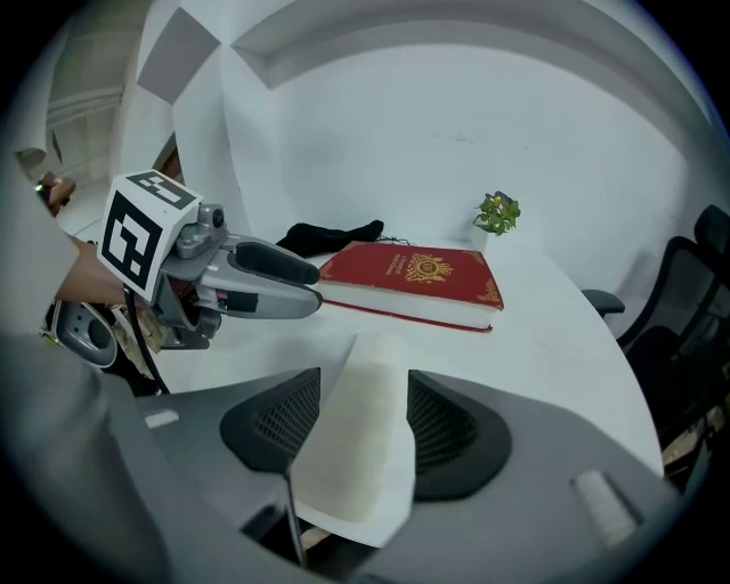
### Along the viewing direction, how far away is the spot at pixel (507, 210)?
296 millimeters

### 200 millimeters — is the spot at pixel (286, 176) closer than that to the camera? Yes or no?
No

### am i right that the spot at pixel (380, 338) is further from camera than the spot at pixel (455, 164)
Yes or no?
No

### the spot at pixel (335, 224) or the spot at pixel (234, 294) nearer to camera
The spot at pixel (234, 294)

